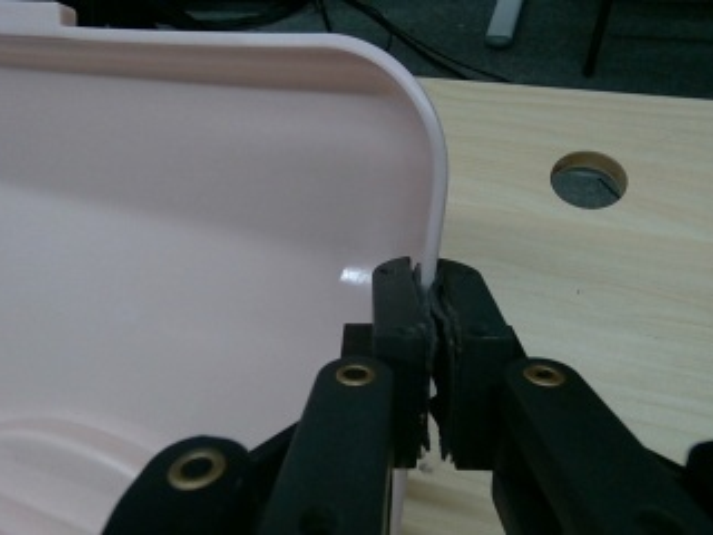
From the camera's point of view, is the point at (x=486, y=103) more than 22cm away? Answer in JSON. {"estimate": true}
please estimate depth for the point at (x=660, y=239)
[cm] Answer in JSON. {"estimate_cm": 29.0}
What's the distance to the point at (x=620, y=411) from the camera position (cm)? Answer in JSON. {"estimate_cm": 25.1}
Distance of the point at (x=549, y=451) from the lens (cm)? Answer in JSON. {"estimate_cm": 5.7}
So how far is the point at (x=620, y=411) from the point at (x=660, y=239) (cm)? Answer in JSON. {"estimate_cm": 11.2}
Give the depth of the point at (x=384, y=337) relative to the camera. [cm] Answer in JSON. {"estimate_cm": 8.0}
